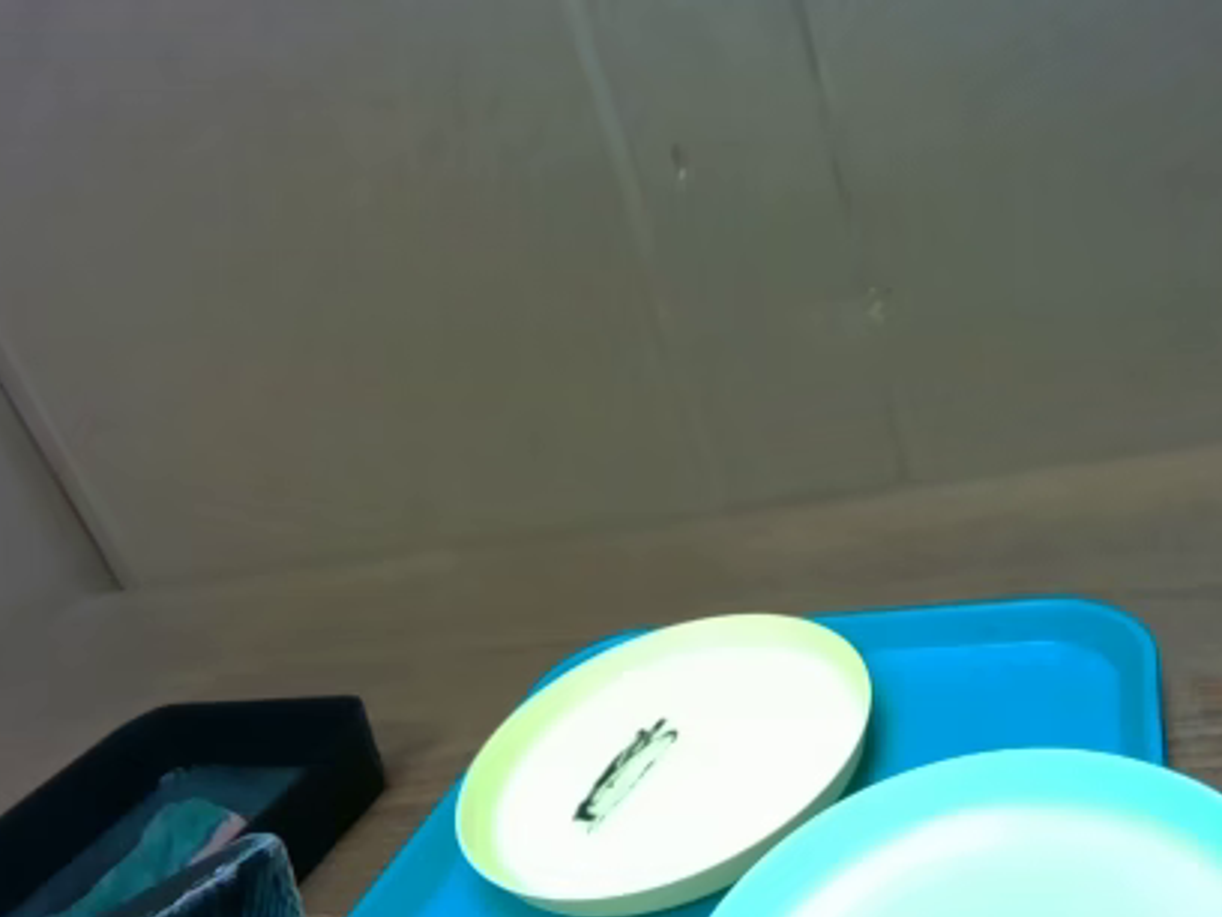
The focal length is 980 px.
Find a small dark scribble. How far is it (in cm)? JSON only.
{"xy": [630, 765], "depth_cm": 43.4}
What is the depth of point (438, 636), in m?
0.64
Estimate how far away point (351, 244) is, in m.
0.70
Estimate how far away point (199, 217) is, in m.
0.73
